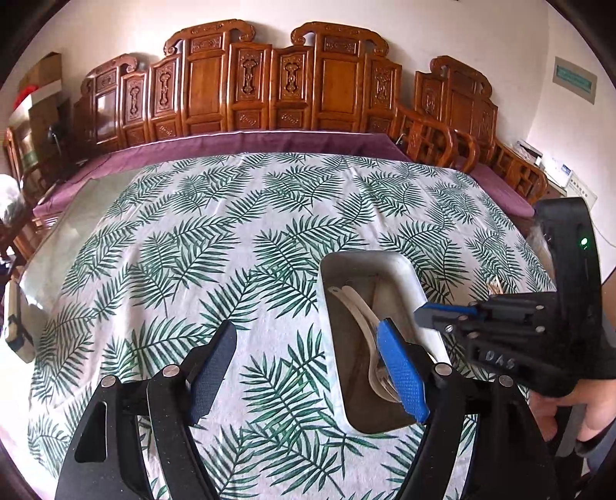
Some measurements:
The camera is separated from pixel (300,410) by 21.2 centimeters.
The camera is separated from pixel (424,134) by 83.3 centimeters.
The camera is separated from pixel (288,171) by 53.1 centimeters.
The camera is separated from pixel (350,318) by 28.7 centimeters.
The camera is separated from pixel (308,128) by 111.8 centimeters.
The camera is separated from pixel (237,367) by 23.7 centimeters.
